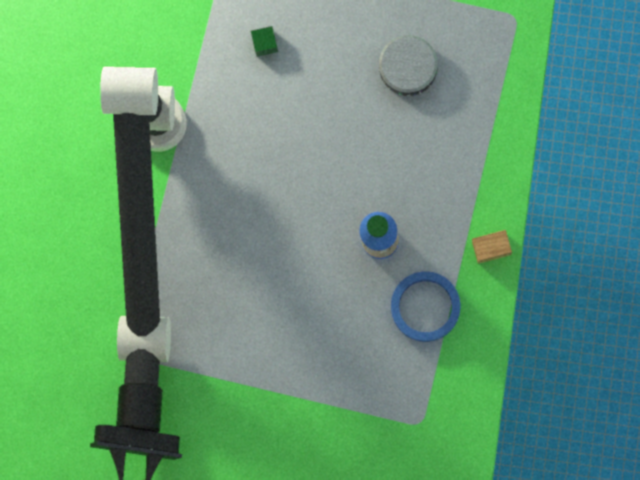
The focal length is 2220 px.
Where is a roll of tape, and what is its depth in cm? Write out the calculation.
Pixel: (425, 278)
Edges: (425, 271), (425, 341)
Size in pixels = 341 - 271 = 70 px
Physical size ≈ 10.1 cm
Distance = focal length · physical size / size in pixels = 2220 · 10.1 / 70 = 320.3 cm
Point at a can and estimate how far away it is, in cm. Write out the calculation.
Pixel: (408, 65)
Edges: (408, 35), (408, 95)
Size in pixels = 95 - 35 = 60 px
Physical size ≈ 8.8 cm
Distance = focal length · physical size / size in pixels = 2220 · 8.8 / 60 = 325.6 cm
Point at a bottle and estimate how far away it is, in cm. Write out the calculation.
Pixel: (379, 235)
Edges: (361, 238), (397, 232)
Size in pixels = √((397 - 361)² + (238 - 232)²) = 36 px
Physical size ≈ 5.0 cm
Distance = focal length · physical size / size in pixels = 2220 · 5.0 / 36 = 308.3 cm
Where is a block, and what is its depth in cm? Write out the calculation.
Pixel: (491, 246)
Edges: (475, 251), (508, 242)
Size in pixels = √((508 - 475)² + (251 - 242)²) = 34 px
Physical size ≈ 4.9 cm
Distance = focal length · physical size / size in pixels = 2220 · 4.9 / 34 = 319.9 cm
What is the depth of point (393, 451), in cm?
317.8
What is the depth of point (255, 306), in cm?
321.6
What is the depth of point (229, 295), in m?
3.220
